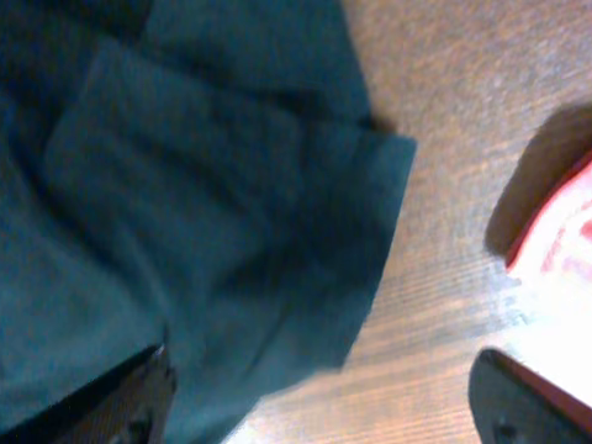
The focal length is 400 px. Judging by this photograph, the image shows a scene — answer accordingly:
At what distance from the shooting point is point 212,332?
0.162 m

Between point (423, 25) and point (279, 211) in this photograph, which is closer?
point (423, 25)

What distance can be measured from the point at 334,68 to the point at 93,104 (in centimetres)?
9.4

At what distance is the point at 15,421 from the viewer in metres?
0.203

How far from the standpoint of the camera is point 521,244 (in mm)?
123

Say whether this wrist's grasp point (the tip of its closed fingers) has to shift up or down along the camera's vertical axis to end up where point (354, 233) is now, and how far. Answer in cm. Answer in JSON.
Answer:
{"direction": "up", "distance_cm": 3.0}

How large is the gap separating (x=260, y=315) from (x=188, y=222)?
45mm

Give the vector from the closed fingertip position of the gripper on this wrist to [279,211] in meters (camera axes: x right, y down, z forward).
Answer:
(-0.012, -0.038, 0.051)

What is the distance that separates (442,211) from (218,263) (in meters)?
0.084

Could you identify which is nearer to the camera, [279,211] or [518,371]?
[518,371]

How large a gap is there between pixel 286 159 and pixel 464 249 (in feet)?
0.225

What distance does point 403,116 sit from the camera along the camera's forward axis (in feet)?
0.422

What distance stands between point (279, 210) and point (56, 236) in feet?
0.313

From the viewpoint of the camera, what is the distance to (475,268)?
0.133m

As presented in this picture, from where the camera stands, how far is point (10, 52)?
0.160 meters

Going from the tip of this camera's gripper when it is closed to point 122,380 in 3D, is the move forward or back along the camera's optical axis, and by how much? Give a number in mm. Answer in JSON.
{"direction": "back", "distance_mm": 20}

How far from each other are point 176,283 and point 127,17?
0.099 meters

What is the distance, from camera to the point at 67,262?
0.170 m

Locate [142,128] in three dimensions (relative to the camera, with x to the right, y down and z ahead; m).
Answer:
(-0.057, -0.035, 0.153)

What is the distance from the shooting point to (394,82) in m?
0.127

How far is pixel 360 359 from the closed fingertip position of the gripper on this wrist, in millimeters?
63

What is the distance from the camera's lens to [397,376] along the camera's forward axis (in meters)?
0.150

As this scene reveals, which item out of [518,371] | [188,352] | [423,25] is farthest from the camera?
[188,352]

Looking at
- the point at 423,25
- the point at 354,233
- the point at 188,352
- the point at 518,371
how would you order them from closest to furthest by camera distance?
1. the point at 518,371
2. the point at 423,25
3. the point at 354,233
4. the point at 188,352

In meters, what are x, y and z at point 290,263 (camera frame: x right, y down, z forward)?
(-0.002, 0.015, 0.149)

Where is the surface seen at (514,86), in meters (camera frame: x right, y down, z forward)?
(0.067, -0.041, 0.118)

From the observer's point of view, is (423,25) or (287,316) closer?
(423,25)
